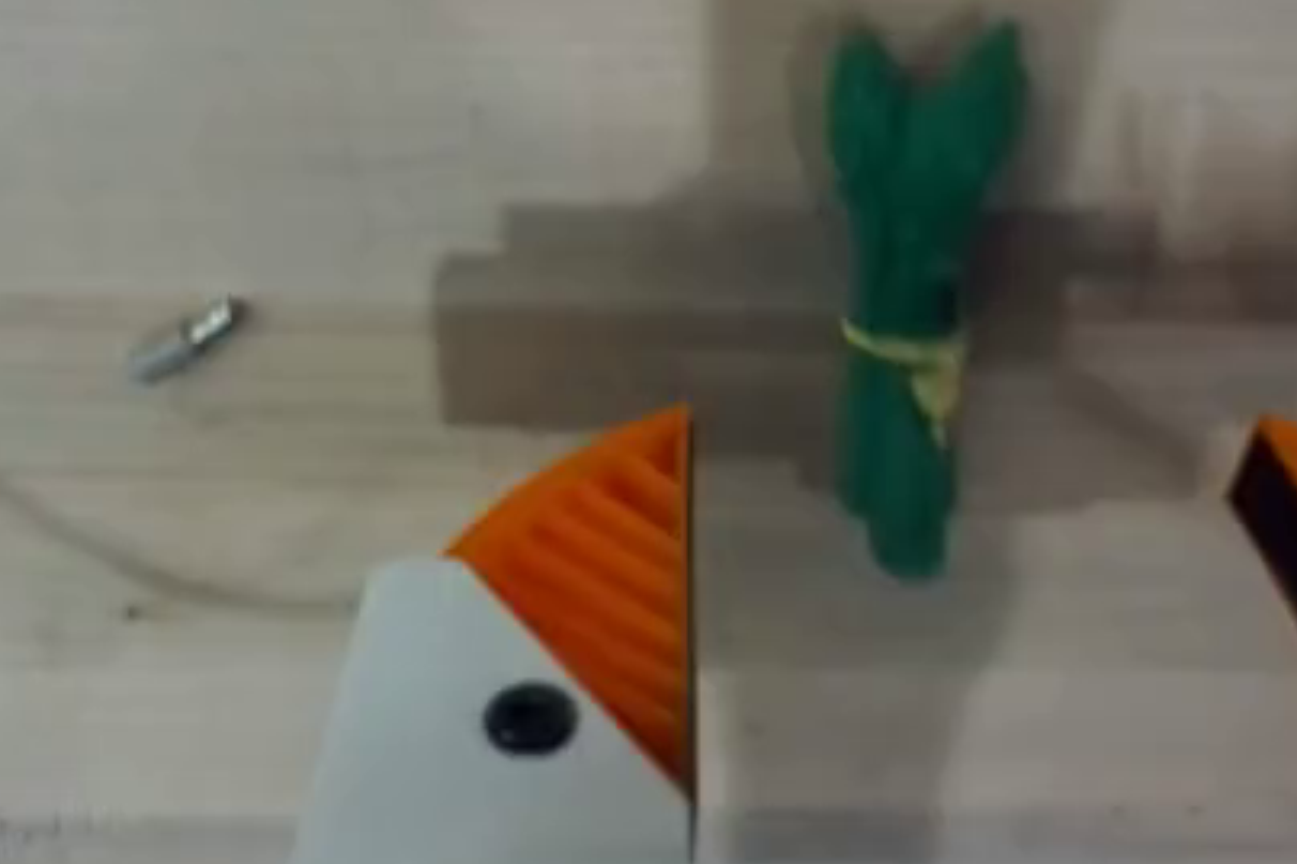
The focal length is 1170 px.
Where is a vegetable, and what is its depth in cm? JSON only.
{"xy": [916, 281], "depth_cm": 20.8}
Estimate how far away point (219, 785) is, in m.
0.278
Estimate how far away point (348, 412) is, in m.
0.232
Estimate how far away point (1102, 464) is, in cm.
24.6
